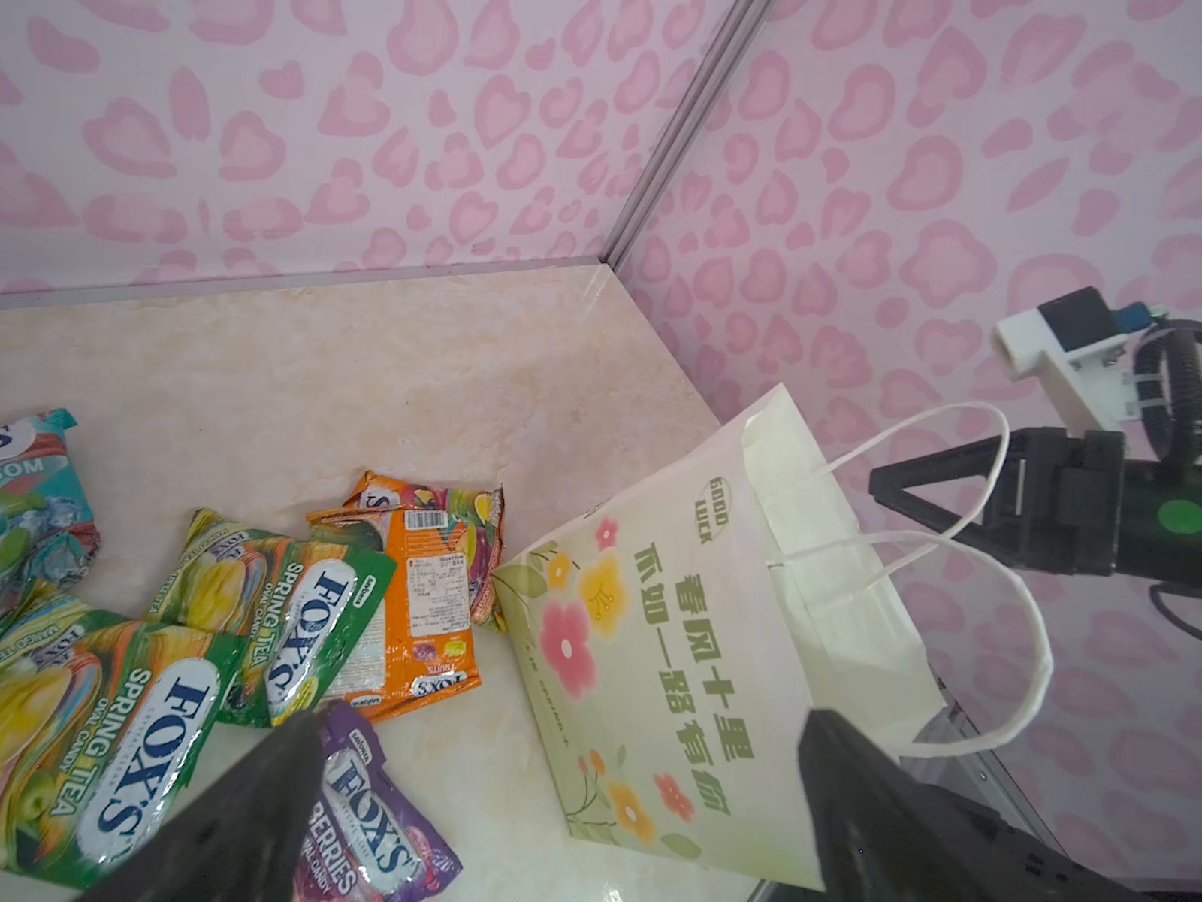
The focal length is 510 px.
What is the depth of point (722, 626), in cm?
26.3
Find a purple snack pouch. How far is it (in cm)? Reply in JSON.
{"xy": [375, 853], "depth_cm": 32.4}
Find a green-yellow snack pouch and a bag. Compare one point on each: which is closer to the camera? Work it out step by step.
Green-yellow snack pouch: pixel (279, 590), depth: about 35.5 cm
Bag: pixel (705, 612), depth: about 27.2 cm
Depths: 27.2 < 35.5
Closer to the camera: bag
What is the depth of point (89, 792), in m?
0.282
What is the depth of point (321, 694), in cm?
35.7
